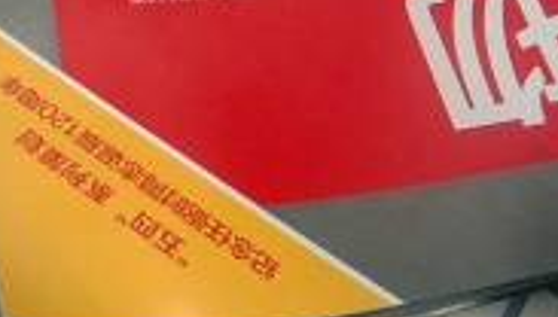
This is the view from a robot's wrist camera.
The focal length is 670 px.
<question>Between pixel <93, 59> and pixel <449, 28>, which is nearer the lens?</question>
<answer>pixel <93, 59></answer>
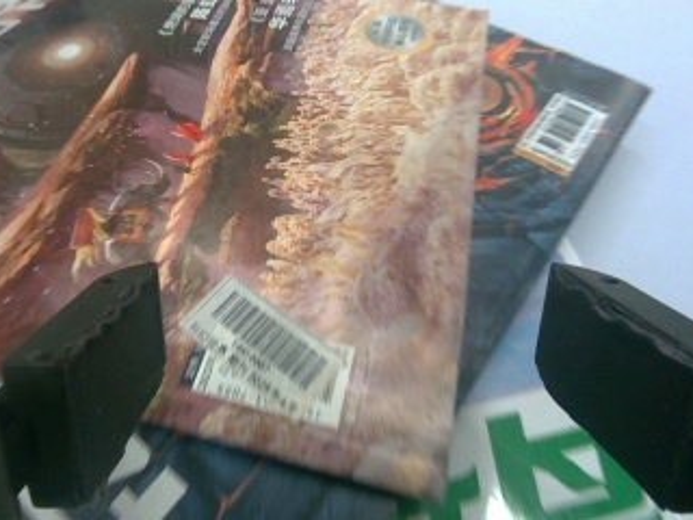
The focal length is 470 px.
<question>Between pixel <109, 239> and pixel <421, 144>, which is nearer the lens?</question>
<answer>pixel <109, 239></answer>
